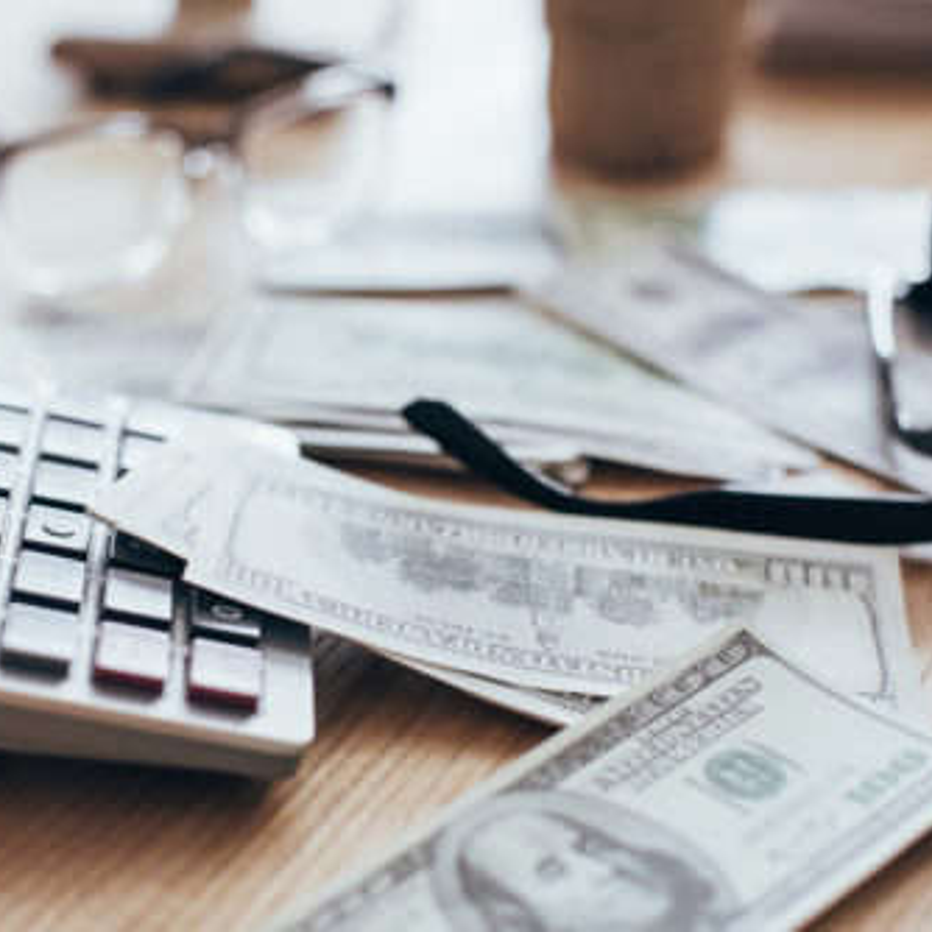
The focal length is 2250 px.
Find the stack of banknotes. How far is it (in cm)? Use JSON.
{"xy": [472, 372], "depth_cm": 55.6}
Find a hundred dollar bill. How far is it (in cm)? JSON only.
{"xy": [506, 576], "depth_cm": 47.0}
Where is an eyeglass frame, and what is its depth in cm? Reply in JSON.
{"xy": [146, 124], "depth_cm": 63.7}
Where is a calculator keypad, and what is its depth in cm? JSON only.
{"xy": [20, 545], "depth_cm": 44.1}
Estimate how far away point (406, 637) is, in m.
0.45
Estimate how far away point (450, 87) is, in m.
0.77
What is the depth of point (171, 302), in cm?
60.2
